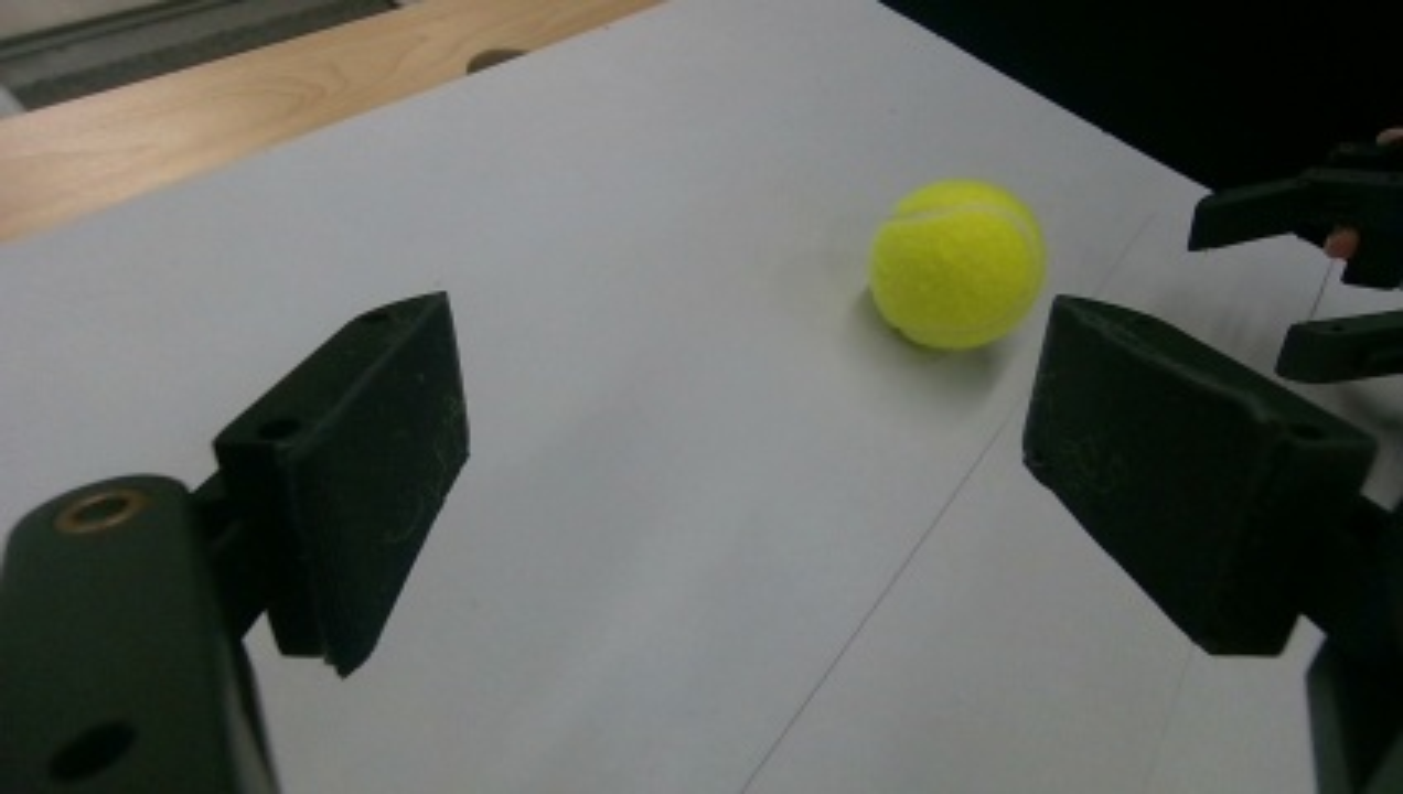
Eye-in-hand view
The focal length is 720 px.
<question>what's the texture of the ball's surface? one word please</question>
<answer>fuzzy</answer>
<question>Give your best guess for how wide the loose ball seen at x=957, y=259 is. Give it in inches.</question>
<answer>2.5 inches</answer>
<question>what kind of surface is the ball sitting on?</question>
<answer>a flat, pale grey surface</answer>
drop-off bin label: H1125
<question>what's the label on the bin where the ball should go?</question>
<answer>the drop-off bin is labelled H1125.</answer>
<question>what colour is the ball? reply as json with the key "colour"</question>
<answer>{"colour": "yellow"}</answer>
